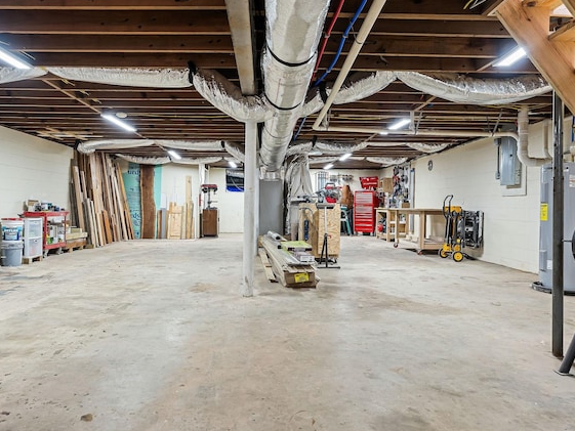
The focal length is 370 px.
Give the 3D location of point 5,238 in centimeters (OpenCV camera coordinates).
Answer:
(-446, 36, 560)

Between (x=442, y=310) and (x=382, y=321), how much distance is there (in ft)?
2.52

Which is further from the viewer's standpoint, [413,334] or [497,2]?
[413,334]

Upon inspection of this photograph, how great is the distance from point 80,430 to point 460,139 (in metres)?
7.79

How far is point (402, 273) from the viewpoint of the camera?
18.2 ft

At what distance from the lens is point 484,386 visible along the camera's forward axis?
207cm

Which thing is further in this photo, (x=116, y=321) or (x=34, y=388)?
(x=116, y=321)

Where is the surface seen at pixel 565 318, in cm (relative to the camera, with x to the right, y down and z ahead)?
(250, 93, 342)

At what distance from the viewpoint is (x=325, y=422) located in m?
1.68

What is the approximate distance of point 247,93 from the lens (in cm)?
394

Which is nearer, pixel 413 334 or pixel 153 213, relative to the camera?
pixel 413 334

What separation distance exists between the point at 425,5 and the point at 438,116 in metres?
3.22

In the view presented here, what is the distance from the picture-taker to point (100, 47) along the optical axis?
330cm

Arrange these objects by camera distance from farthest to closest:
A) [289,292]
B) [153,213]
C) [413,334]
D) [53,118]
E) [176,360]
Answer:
[153,213], [53,118], [289,292], [413,334], [176,360]

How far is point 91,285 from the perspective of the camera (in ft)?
14.3

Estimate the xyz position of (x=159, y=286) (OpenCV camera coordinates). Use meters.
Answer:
(-1.56, 0.86, 4.39)

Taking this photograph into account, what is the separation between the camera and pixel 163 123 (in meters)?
6.34

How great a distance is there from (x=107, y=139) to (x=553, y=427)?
27.6 feet

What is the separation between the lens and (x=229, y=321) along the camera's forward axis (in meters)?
3.07

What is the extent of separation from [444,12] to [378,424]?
283 cm

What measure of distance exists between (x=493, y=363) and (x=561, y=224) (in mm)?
1021

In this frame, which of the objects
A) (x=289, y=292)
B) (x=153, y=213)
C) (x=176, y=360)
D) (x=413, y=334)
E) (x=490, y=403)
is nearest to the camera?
(x=490, y=403)

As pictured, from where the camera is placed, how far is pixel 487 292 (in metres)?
4.41
